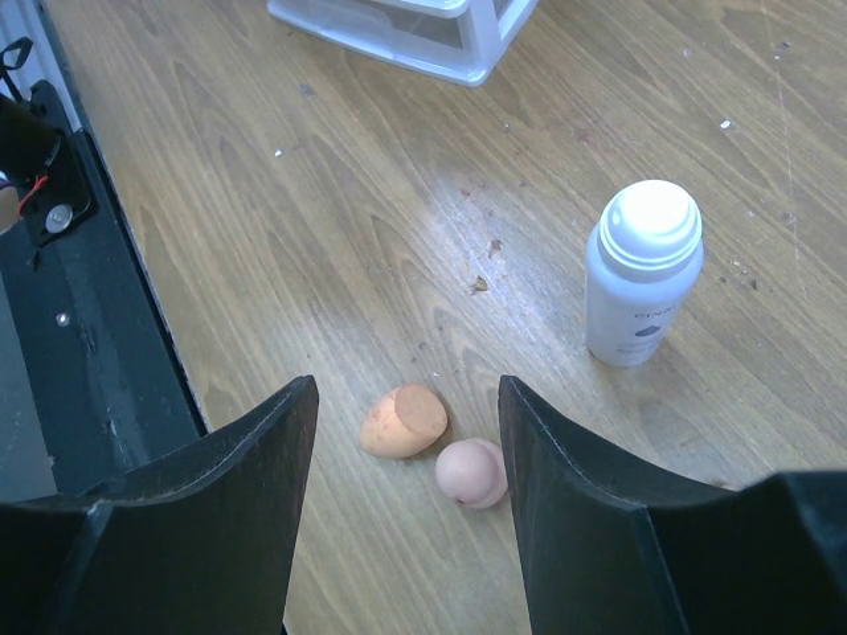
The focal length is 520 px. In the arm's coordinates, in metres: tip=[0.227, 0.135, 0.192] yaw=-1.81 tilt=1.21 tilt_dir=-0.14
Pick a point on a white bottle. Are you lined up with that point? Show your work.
White bottle: pixel (645, 244)
Spot straight below the gripper: (487, 440)
Gap right in the picture ≈ 0.075 m
Gap up in the picture ≈ 0.049 m
Picture right, in the arm's axes = (cos(yaw), sin(yaw)) = (cos(-1.81), sin(-1.81)) = (-0.237, -0.972)
Picture up, in the arm's axes = (-sin(yaw), cos(yaw)) = (0.972, -0.237)
Move = gap right · picture right + gap up · picture up = 0.075 · (-0.237, -0.972) + 0.049 · (0.972, -0.237) = (0.030, -0.085) m
New position = tip + move = (0.227, 0.135) + (0.030, -0.085) = (0.257, 0.050) m
Length of the move = √(0.030² + (-0.085)²) = 0.090 m
Lined up (within 0.02 m)? 0.090 ≥ 0.02, so no
